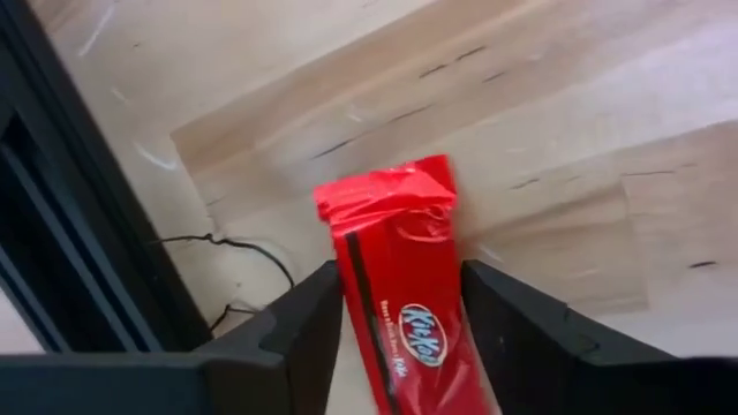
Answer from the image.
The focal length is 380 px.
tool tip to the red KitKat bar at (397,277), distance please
22 mm
